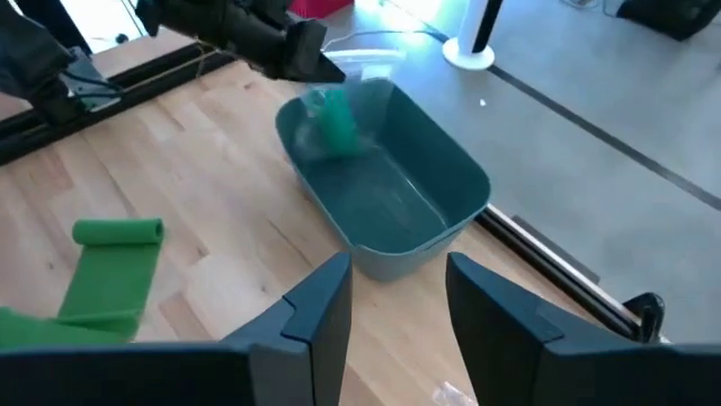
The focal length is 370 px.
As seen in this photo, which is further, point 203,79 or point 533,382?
point 203,79

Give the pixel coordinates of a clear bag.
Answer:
[343,96]

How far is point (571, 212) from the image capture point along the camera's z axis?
1.539 m

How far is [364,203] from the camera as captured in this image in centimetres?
55.2

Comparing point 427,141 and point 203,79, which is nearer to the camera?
point 427,141

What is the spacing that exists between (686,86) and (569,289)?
2378 mm

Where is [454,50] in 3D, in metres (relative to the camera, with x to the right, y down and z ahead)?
(0.506, -0.889, 2.094)

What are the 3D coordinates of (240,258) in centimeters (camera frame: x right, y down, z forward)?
(-17.1, 7.4, 49.1)

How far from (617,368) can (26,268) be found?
639 millimetres

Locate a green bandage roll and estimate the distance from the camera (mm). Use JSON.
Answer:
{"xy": [334, 122], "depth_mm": 530}

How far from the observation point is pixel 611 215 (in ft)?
5.044

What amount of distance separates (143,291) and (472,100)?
180.1cm

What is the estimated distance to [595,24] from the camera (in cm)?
242.5

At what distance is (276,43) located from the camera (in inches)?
15.01

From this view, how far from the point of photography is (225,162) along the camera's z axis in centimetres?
58.0

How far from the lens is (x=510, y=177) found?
64.14 inches

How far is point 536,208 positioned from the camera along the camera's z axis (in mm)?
1541

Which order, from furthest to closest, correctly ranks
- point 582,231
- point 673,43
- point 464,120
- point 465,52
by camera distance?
point 673,43
point 465,52
point 464,120
point 582,231

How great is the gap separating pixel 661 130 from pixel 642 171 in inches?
14.37
